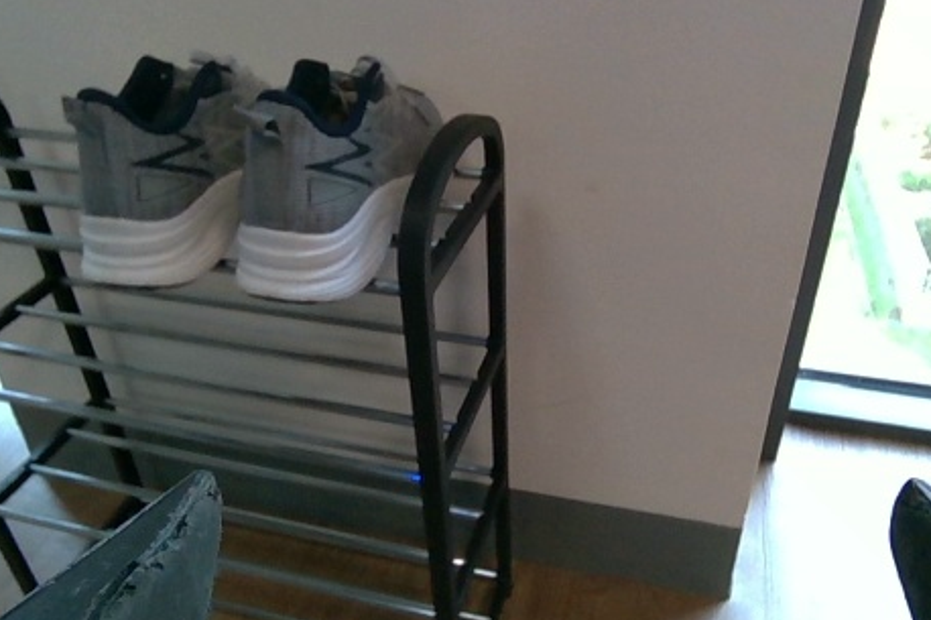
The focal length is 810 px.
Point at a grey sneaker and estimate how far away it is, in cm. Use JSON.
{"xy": [338, 141], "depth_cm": 45.2}
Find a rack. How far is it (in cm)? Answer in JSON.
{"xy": [338, 572], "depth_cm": 94.7}
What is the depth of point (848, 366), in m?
1.143
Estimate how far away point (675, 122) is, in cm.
55.0
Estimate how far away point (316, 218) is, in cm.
46.2
